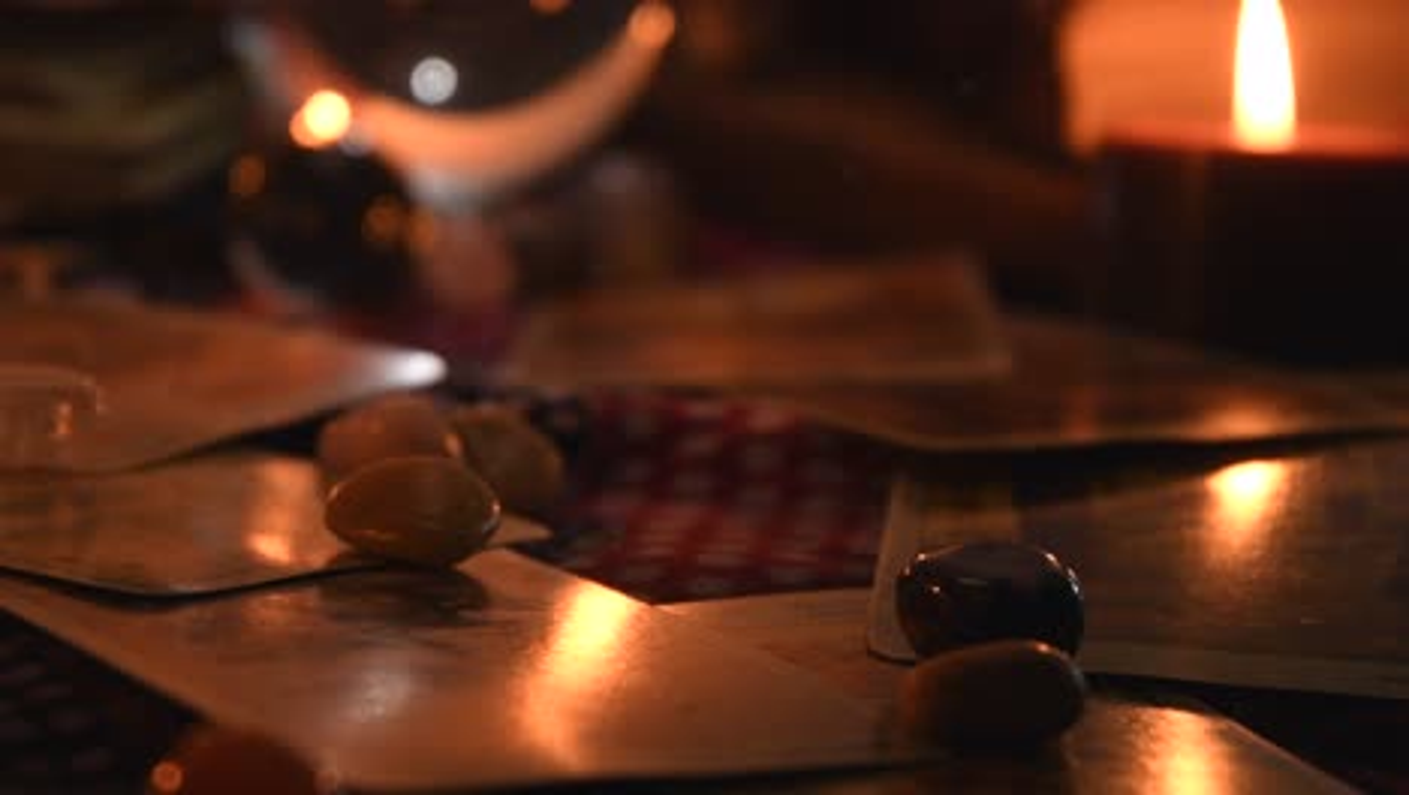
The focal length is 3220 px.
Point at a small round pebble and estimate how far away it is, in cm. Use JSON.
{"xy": [995, 694], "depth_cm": 42.4}
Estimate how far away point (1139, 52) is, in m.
0.74
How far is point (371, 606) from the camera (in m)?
0.47
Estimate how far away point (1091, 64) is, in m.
0.75
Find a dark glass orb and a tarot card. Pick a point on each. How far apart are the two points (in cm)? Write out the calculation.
Dark glass orb: at (326, 221), depth ≈ 73.1 cm
Tarot card: at (769, 329), depth ≈ 68.1 cm
Offset in the image plane ≈ 10.3 cm
Depth offset = 73.1 - 68.1 = 5.0 cm
Straight-line distance = √(offset in the image plane² + depth offset²) = √(10.3² + 5.0²) = 11.4 cm
